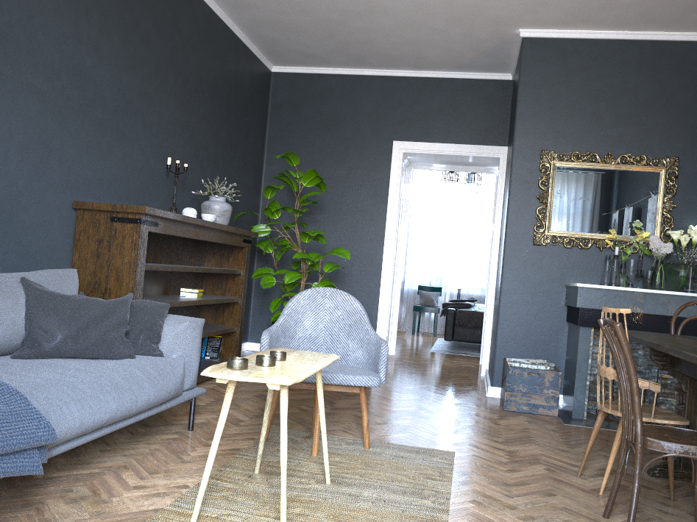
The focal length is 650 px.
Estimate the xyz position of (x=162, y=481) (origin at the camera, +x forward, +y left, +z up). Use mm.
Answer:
(2609, 746, -886)

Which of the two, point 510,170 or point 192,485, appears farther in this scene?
point 510,170

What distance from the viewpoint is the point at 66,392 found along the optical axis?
7.71 ft

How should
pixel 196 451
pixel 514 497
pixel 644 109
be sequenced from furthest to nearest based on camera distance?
pixel 644 109, pixel 196 451, pixel 514 497

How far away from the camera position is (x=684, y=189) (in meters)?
5.08

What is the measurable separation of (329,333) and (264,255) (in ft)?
11.3

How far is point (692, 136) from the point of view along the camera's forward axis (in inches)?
200

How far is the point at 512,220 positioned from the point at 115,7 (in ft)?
10.7

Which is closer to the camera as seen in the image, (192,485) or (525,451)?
(192,485)

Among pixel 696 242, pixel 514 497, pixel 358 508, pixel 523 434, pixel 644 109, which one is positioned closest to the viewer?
pixel 358 508

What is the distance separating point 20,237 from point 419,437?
2381 millimetres

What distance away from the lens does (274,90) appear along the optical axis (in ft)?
22.7

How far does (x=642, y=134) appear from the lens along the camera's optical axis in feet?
16.9

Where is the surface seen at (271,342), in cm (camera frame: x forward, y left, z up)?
(331, 39, -42)

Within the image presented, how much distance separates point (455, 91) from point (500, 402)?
10.5 ft

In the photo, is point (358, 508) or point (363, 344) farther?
point (363, 344)

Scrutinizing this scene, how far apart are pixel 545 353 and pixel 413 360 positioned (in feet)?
7.06

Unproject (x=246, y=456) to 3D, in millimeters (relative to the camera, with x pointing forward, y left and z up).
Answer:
(3043, 475, -914)

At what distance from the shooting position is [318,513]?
2.40 meters

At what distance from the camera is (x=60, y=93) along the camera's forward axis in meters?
3.57

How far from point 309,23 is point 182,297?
102 inches

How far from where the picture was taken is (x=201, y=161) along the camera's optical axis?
540cm

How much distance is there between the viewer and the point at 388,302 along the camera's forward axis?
21.7 ft
